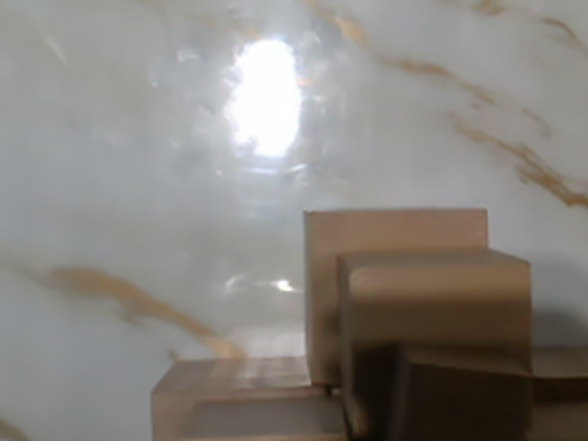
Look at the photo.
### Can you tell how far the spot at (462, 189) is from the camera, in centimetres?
I'd say 35.4 cm.

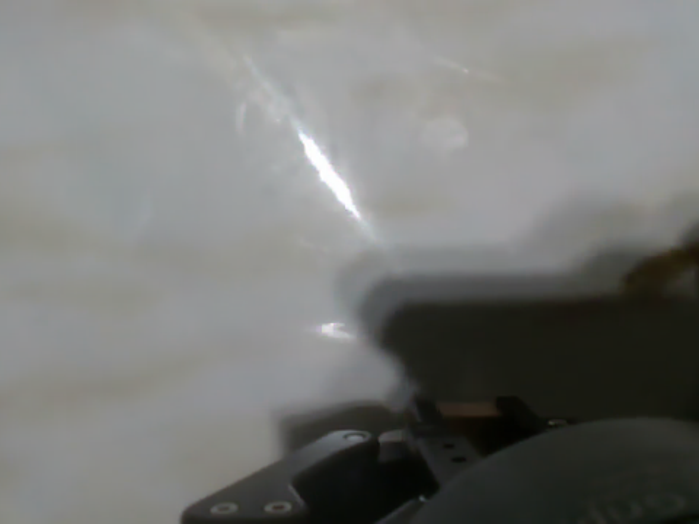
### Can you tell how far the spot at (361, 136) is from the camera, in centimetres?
I'd say 22.7 cm.

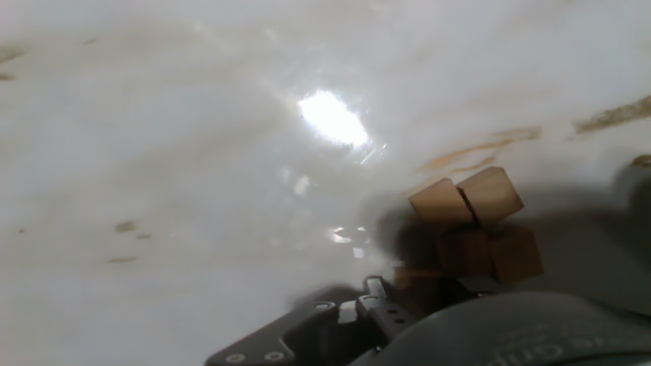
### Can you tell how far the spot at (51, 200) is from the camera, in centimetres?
I'd say 23.4 cm.

